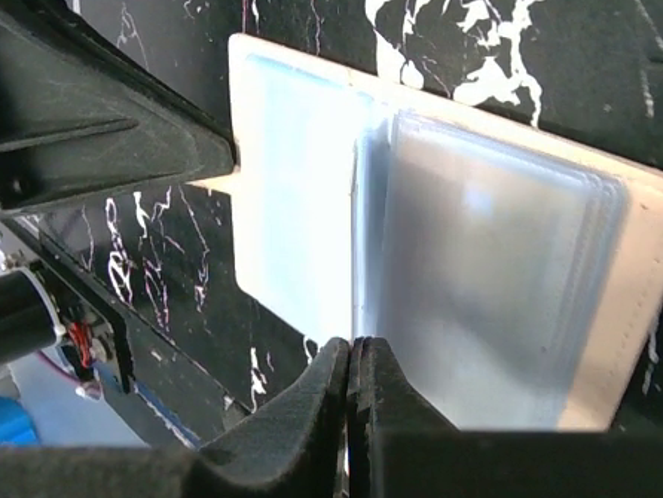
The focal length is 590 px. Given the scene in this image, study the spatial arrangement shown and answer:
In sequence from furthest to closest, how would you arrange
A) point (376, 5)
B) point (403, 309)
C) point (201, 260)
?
point (201, 260)
point (403, 309)
point (376, 5)

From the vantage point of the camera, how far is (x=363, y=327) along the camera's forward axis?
20.1 cm

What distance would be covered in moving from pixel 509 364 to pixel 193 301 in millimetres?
186

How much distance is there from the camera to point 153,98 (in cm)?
21.0

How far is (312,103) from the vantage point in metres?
0.188

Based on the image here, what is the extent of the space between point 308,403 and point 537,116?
0.089m

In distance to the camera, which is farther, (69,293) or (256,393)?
(69,293)

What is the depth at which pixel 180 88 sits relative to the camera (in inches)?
9.76

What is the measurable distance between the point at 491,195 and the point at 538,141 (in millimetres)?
20

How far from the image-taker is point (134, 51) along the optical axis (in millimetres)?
265

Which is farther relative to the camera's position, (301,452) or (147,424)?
(147,424)

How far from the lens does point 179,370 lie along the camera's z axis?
14.02 inches

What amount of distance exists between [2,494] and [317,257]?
7.10 inches

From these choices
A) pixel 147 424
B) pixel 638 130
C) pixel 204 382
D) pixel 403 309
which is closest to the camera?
pixel 638 130

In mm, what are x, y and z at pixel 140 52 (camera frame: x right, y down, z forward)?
(-81, -83, 261)

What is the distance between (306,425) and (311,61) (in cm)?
12.9

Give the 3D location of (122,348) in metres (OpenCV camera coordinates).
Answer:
(-0.141, 0.068, 0.406)

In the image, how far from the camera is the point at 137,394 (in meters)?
0.416

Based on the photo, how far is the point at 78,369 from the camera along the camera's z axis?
0.495m

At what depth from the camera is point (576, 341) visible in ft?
0.472

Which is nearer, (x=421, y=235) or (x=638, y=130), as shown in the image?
(x=638, y=130)

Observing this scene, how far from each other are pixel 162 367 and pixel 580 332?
0.293 m

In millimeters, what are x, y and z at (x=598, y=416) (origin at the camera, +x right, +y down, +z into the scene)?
(70, 44, 146)
